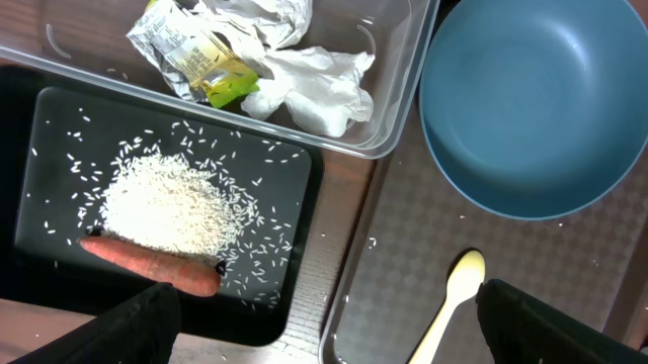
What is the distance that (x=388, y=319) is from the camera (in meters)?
0.327

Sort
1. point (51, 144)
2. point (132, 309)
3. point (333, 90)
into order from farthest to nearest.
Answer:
point (51, 144)
point (333, 90)
point (132, 309)

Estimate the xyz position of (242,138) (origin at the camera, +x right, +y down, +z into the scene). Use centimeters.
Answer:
(-7.7, -4.1, 30.1)

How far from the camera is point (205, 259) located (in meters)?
0.308

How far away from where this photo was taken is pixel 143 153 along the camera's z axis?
29.7 cm

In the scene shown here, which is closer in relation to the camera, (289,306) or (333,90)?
(333,90)

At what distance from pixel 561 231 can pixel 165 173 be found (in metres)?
0.388

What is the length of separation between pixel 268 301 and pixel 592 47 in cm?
37.7

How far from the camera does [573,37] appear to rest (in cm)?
29.3

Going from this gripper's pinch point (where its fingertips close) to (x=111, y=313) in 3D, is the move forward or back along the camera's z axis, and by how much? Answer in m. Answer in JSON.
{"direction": "back", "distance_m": 0.024}

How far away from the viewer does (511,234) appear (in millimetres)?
325

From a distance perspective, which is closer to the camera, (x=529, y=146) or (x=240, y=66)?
(x=240, y=66)

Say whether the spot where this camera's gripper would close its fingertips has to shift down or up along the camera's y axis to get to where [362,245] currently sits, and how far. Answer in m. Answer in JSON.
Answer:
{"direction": "down", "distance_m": 0.027}

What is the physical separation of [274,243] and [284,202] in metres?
0.040

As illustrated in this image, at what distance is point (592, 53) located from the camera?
0.954ft

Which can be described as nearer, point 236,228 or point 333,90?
point 333,90

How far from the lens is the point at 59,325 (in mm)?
309

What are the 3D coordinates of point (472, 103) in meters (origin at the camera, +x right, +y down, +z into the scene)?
(0.137, -0.074, 0.307)

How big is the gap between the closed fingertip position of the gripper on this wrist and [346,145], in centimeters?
13.2

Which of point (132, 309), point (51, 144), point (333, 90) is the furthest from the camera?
point (51, 144)

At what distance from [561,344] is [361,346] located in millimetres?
296

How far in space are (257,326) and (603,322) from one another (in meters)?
0.357

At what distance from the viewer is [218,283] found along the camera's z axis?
11.83 inches

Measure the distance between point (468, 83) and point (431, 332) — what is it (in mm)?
245

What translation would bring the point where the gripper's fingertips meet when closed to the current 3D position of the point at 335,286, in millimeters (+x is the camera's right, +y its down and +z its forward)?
(10, 68, 227)

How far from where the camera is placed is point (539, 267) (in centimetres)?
33.0

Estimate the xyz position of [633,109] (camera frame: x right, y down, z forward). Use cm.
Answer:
(26.3, -6.2, 27.9)
